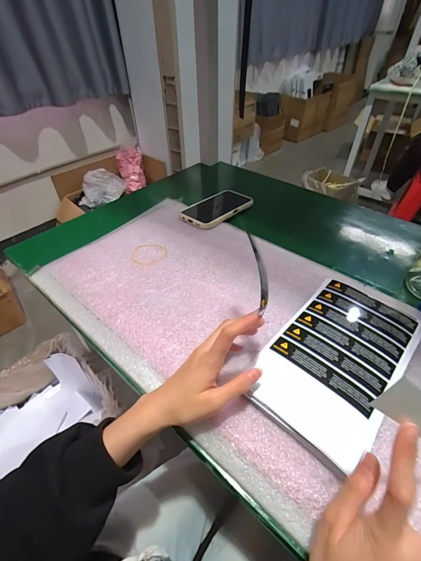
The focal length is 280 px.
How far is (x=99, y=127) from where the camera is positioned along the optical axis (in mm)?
1736

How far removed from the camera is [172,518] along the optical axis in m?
0.42

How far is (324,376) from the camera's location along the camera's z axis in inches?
12.14

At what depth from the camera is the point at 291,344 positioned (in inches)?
13.46

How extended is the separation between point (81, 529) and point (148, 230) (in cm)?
43.7

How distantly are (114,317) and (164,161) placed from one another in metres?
1.66

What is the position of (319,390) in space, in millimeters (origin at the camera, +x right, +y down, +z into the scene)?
(116, 117, 298)

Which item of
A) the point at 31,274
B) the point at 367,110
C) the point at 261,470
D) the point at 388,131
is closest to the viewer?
the point at 261,470

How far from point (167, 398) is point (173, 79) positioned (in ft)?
5.28

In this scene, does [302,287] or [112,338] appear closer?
[112,338]

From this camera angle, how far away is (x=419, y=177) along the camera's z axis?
1.41 meters

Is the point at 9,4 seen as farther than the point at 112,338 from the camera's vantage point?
Yes

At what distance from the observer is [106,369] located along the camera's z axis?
0.73 meters

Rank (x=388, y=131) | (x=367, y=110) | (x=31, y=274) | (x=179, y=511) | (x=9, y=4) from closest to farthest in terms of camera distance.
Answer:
(x=179, y=511)
(x=31, y=274)
(x=9, y=4)
(x=367, y=110)
(x=388, y=131)

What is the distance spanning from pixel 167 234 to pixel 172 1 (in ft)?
3.40

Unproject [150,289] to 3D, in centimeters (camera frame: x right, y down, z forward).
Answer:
(-9.3, 1.4, 43.5)

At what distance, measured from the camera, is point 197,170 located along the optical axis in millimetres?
780

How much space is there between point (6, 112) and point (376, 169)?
2.42 meters

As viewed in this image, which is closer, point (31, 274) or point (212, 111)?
point (31, 274)

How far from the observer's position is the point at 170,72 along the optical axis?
136.0 cm

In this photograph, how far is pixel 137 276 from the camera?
45.6 cm

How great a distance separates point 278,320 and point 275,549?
0.36m

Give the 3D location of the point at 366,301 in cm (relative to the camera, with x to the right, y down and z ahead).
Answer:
(21.6, 2.9, 38.9)
